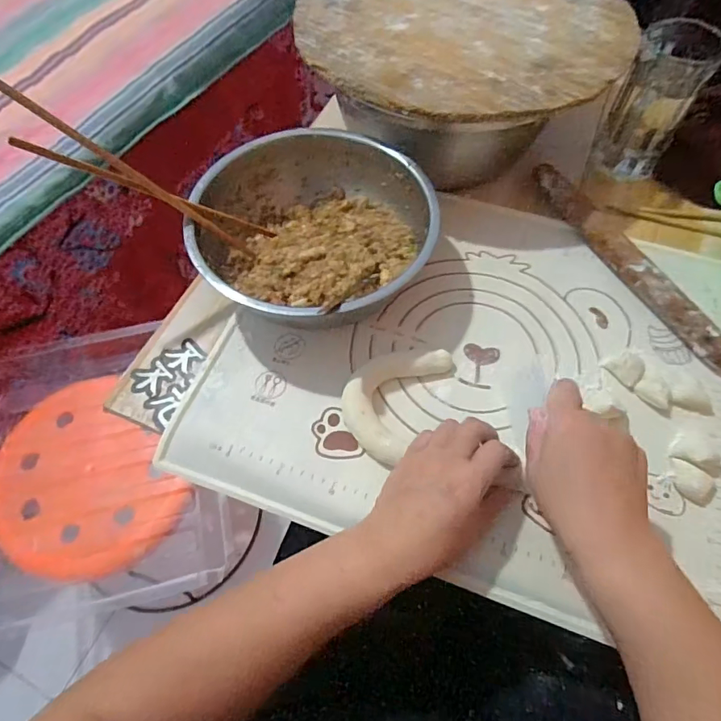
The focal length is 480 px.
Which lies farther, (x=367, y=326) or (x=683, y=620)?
(x=367, y=326)

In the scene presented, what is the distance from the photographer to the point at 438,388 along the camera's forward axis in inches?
17.38

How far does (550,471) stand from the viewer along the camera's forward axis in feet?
1.04

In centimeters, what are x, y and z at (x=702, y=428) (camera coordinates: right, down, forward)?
(30.0, 6.0, 42.1)

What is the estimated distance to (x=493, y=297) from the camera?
0.49 metres

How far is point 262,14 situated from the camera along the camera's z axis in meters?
0.91

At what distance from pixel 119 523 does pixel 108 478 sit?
6.6 centimetres

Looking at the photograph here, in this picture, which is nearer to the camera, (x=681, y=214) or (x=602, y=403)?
(x=602, y=403)

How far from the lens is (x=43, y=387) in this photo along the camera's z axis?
29.36 inches

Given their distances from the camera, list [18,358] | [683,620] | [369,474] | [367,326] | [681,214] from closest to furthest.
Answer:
[683,620]
[369,474]
[367,326]
[681,214]
[18,358]

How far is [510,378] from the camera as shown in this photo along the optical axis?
44.8 cm

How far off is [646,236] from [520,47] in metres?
0.25

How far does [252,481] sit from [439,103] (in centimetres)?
37.7

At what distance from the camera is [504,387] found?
1.453ft

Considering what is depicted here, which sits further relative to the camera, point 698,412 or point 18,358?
point 18,358

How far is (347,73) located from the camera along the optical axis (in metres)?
0.47

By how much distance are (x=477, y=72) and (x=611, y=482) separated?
15.39 inches

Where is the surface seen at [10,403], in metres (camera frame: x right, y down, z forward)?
(-0.510, 0.063, 0.698)

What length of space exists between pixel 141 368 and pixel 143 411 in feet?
0.15

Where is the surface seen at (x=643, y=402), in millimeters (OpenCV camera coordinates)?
(255, 38, 431)

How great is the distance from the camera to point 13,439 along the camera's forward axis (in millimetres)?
661

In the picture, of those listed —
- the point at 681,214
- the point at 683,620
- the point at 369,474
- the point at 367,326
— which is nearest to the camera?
the point at 683,620

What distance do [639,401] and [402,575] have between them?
0.896 ft
